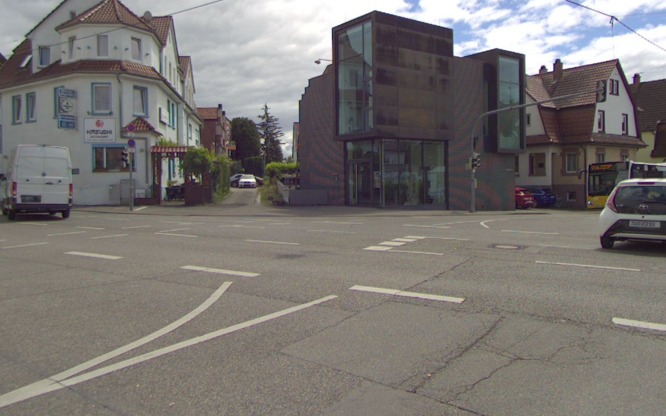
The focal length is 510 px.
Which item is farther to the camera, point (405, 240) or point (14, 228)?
point (14, 228)

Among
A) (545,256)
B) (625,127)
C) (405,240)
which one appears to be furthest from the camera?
(625,127)

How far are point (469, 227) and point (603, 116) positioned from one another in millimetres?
32632

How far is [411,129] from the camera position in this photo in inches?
1090

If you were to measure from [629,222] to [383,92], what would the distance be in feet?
56.6

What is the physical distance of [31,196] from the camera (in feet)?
53.4

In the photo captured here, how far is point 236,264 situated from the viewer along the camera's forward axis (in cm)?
792

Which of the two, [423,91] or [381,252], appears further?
[423,91]

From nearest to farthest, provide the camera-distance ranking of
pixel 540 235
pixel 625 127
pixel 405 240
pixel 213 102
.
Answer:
pixel 405 240 → pixel 540 235 → pixel 625 127 → pixel 213 102

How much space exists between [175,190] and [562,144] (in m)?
29.1

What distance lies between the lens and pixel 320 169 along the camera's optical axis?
101 ft

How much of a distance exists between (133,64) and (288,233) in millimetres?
21927

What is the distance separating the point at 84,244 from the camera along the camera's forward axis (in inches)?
392

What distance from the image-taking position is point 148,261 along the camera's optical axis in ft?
26.8

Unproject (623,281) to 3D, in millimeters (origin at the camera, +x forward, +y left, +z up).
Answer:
(7195, -3889, -946)

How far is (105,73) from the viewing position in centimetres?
2805

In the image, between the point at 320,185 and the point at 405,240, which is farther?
the point at 320,185

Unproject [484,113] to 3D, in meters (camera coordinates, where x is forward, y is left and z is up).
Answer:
(32.58, -9.46, 5.70)

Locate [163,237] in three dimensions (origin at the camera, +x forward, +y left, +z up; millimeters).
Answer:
(10942, 3727, -625)

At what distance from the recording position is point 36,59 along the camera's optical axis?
30.3m

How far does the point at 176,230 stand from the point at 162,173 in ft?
72.2

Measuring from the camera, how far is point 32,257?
27.0 ft

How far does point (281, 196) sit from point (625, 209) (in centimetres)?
2138
